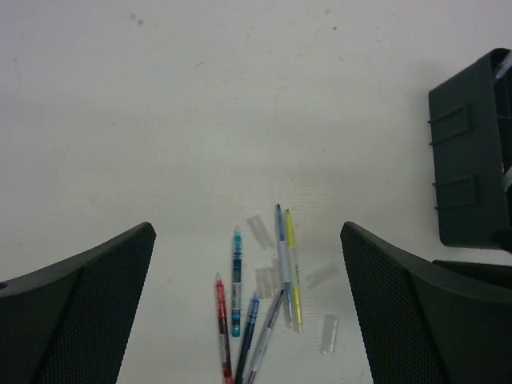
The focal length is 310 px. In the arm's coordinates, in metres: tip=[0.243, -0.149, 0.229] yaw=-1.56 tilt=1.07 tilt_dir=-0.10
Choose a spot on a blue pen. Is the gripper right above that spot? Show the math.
Blue pen: pixel (237, 239)
Going straight down, the gripper lands at: (212, 255)
Offset right in the image: about 0.028 m
Offset up in the image: about 0.018 m
Image right, in the arm's axes = (cos(yaw), sin(yaw)) = (cos(-1.56), sin(-1.56)) = (0.011, -1.000)
Image up, in the arm's axes = (-sin(yaw), cos(yaw)) = (1.000, 0.011)
Move = offset right * image right + offset up * image up = 0.028 * (0.011, -1.000) + 0.018 * (1.000, 0.011) = (0.018, -0.028) m
Goal = tip + move = (0.243, -0.149) + (0.018, -0.028) = (0.261, -0.177) m
Distance to move = sqrt(0.018^2 + (-0.028)^2) = 0.033 m
Lined up (within 0.02 m)? 0.033 >= 0.02, so no
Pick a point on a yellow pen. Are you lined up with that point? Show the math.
Yellow pen: pixel (290, 240)
Going straight down, the gripper lands at: (212, 255)
Offset right in the image: about 0.093 m
Offset up in the image: about 0.018 m
Image right, in the arm's axes = (cos(yaw), sin(yaw)) = (cos(-1.56), sin(-1.56)) = (0.011, -1.000)
Image up, in the arm's axes = (-sin(yaw), cos(yaw)) = (1.000, 0.011)
Move = offset right * image right + offset up * image up = 0.093 * (0.011, -1.000) + 0.018 * (1.000, 0.011) = (0.019, -0.093) m
Goal = tip + move = (0.243, -0.149) + (0.019, -0.093) = (0.262, -0.242) m
Distance to move = sqrt(0.019^2 + (-0.093)^2) = 0.095 m
Lined up (within 0.02 m)? 0.095 >= 0.02, so no
